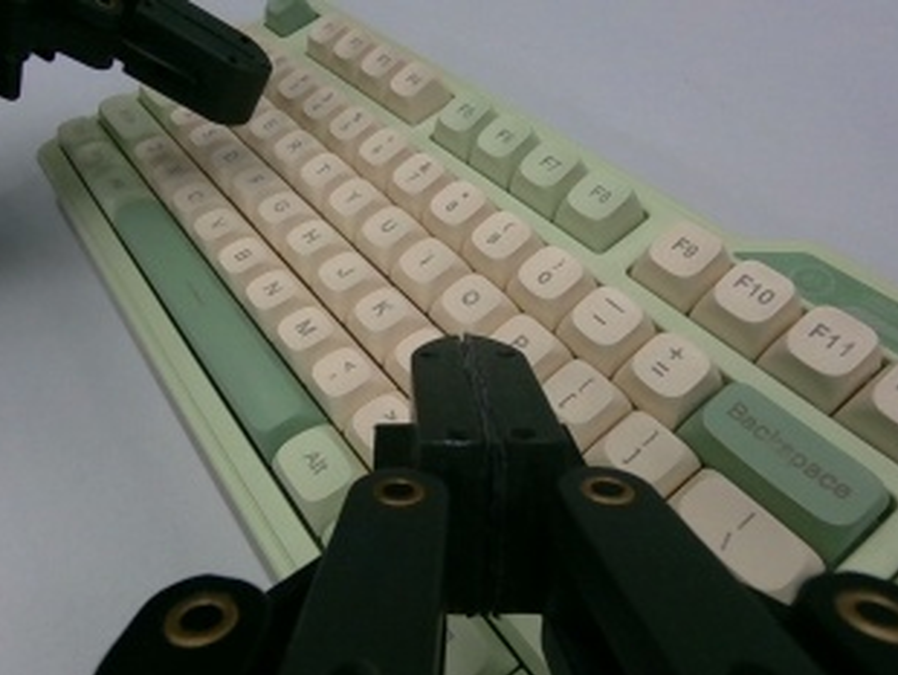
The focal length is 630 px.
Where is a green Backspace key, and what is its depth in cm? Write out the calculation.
Pixel: (789, 447)
Edges: (758, 502), (813, 434)
Size in pixels = sqrt((813 - 758)**2 + (502 - 434)**2) = 87 px
Actual size ~ 1.7 cm
Depth = focal length * actual size / size in pixels = 630 * 1.7 / 87 = 12.3 cm
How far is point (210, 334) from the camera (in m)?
0.174
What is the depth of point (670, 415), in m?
0.136
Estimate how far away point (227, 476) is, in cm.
15.5
